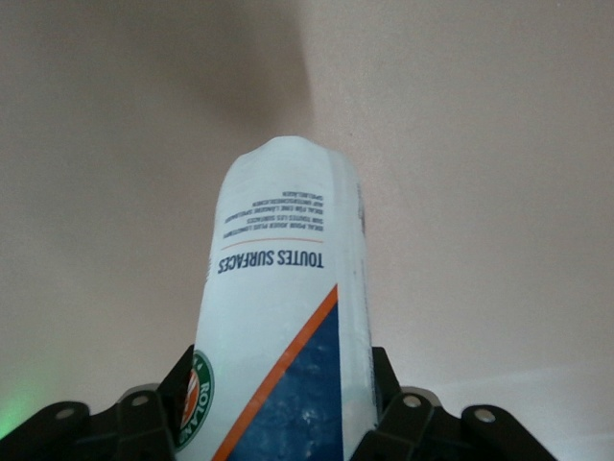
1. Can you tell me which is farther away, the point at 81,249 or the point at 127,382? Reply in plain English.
The point at 127,382.
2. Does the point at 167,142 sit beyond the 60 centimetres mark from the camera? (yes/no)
No.
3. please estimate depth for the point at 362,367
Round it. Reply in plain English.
The point at 362,367 sits about 12 centimetres away.
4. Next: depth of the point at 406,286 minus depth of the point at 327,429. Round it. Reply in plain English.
I'd say 25 centimetres.
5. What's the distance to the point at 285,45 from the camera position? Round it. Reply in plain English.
Close to 23 centimetres.
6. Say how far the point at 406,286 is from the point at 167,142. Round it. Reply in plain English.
~25 centimetres
